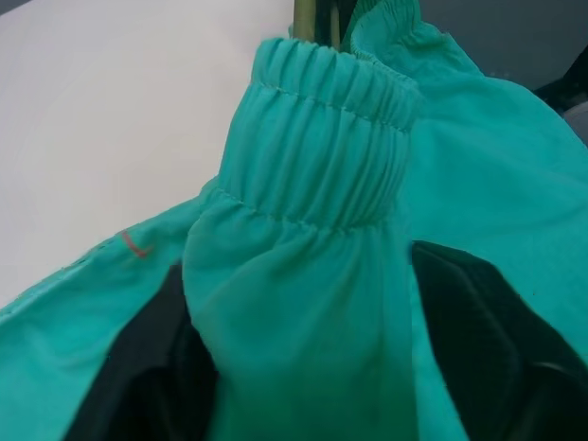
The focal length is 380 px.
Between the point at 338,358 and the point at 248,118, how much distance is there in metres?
0.049

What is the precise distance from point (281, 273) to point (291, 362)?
0.051 feet

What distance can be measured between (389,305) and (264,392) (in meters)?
0.034

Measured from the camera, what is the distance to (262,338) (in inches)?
2.53

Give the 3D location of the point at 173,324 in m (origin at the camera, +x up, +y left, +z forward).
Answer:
(-0.017, 0.019, 0.060)

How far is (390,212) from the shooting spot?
0.283ft

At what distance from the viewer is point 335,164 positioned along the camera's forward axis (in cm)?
7.1

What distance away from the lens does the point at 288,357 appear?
0.065 metres

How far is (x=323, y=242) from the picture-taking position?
0.073 metres

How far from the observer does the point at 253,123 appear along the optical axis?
0.072 metres

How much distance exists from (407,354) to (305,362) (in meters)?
0.030

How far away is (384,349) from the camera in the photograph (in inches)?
3.13

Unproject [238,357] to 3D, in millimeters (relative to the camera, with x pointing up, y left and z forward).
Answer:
(-23, 9, 63)

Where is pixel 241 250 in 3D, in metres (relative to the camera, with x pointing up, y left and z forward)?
(-0.006, 0.010, 0.070)

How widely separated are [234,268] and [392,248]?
3.8 cm

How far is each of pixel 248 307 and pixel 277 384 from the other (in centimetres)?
1.5

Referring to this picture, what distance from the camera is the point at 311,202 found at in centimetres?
7.2

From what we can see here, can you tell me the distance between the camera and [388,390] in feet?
0.262
